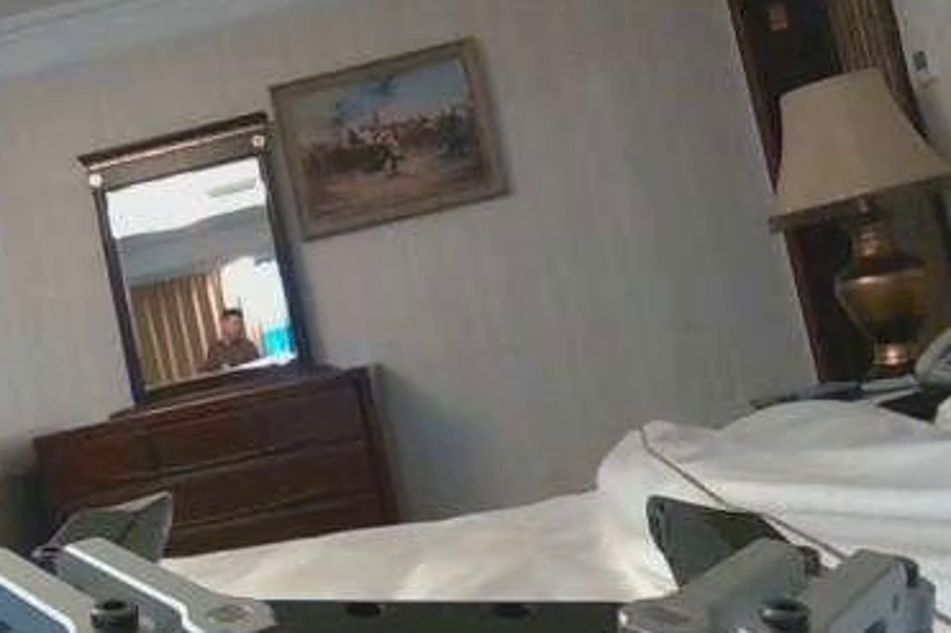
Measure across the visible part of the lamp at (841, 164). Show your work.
Physical size ≈ 55.4 cm
Endpoints: (793, 90), (923, 292)
Size in the image = sqrt((923 - 793)^2 + (292 - 90)^2) = 240 px
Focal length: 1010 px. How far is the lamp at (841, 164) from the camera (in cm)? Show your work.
Depth = focal length * physical size / size in the image = 1010 * 55.4 / 240 = 233.1 cm
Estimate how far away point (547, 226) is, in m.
3.66
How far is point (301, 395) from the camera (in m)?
3.23
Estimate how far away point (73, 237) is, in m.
3.81
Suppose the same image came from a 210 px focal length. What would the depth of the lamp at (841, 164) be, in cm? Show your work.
Depth = focal length * physical size / size in the image = 210 * 55.4 / 240 = 48.5 cm
